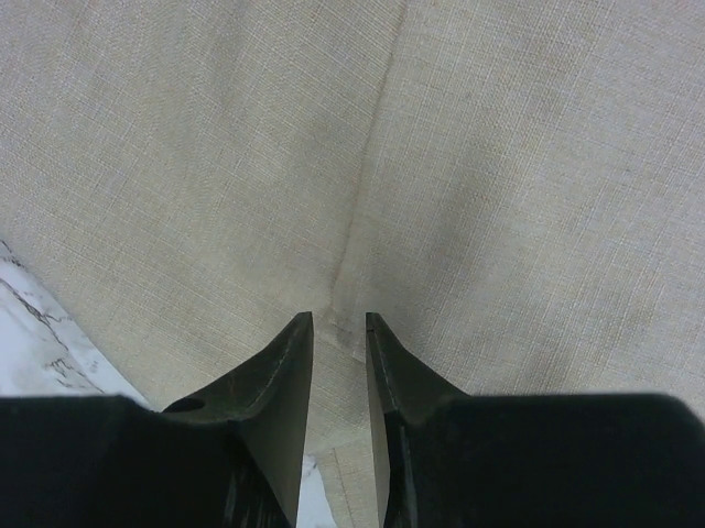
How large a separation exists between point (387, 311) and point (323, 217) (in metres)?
0.048

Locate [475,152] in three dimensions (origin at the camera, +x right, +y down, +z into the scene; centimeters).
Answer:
(4.2, -4.0, 15.3)

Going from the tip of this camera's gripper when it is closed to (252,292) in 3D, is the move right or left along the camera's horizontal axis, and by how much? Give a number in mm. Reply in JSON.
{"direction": "left", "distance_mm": 37}

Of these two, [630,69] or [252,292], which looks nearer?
[630,69]

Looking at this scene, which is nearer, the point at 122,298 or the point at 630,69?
the point at 630,69

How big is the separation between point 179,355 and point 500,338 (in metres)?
0.141

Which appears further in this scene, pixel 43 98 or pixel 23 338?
pixel 23 338

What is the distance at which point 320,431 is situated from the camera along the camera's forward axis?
0.210 meters

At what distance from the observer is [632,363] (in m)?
0.172

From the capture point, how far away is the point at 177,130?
0.516 ft

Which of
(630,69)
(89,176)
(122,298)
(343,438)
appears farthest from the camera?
(343,438)

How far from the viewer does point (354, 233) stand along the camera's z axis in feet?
0.551

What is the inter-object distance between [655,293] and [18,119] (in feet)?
0.832

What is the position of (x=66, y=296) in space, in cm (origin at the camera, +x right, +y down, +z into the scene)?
(-12.8, 1.3, 19.0)

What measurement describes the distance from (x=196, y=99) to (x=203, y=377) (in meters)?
0.118

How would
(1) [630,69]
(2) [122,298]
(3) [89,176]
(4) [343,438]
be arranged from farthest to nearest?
(4) [343,438] → (2) [122,298] → (3) [89,176] → (1) [630,69]

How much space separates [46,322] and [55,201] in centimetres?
6.2

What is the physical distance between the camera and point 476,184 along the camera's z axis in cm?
15.7

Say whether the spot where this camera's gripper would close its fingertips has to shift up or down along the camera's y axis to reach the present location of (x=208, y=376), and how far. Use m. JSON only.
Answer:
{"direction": "down", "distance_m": 0.030}

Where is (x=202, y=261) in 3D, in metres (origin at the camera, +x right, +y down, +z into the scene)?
(-0.063, -0.002, 0.178)

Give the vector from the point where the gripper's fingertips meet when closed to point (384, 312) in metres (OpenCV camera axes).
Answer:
(0.018, 0.000, 0.033)

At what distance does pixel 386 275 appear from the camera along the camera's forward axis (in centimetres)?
17.5

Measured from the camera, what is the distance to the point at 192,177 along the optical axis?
0.164m

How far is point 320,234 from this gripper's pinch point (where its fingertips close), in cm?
3.9

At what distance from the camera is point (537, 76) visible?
0.142 meters

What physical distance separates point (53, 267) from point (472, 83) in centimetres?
18.5

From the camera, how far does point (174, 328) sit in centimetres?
19.2
